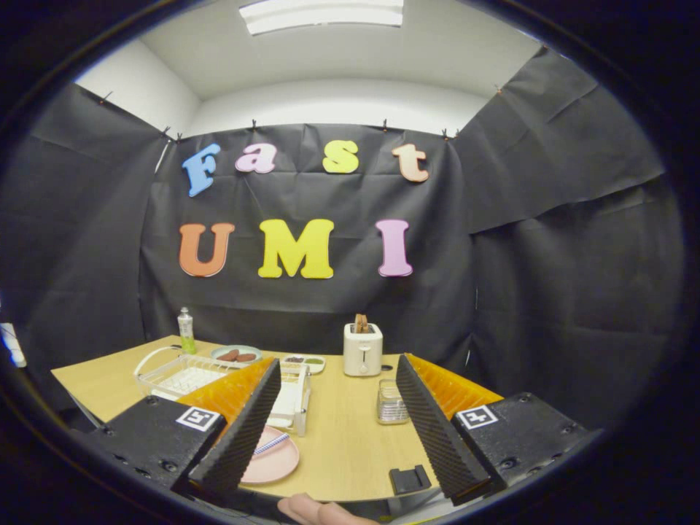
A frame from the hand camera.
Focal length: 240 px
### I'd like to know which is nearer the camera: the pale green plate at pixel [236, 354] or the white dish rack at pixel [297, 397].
The white dish rack

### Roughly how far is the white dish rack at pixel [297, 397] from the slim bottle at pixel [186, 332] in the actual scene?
Around 595 mm

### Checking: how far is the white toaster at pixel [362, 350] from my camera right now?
Around 675 mm

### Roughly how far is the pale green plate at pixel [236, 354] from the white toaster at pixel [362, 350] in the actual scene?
Around 484 mm

